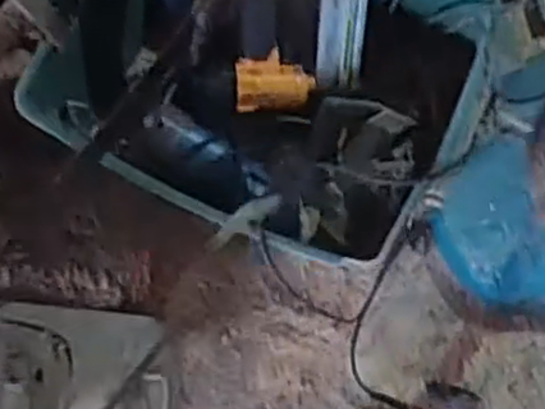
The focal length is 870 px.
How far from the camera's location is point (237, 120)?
117.0 cm

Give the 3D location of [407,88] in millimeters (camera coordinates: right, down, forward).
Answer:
(186, -157, 1207)

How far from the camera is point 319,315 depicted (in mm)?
1313

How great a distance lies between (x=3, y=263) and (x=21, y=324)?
340 mm

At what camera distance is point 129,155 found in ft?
3.750

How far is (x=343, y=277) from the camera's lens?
4.308 ft

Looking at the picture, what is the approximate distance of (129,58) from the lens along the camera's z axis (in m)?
1.306

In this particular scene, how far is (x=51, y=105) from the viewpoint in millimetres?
1170

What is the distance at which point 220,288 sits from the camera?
1.322m

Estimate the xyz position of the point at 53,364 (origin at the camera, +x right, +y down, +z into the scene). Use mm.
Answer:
(-261, 195, 1077)

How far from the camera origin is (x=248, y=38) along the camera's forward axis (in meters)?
1.145

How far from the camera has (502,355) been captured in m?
1.258

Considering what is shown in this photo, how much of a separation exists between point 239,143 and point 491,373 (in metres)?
0.503

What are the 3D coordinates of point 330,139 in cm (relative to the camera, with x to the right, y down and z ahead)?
(8.0, -8.6, 119.6)

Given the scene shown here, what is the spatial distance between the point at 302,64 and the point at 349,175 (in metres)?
0.161
